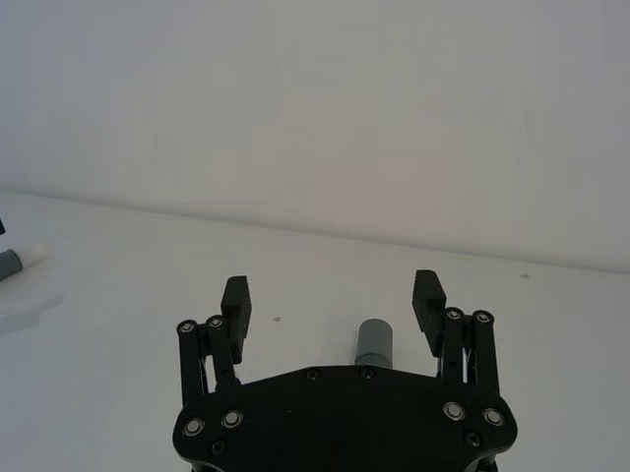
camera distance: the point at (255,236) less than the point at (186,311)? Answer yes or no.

no

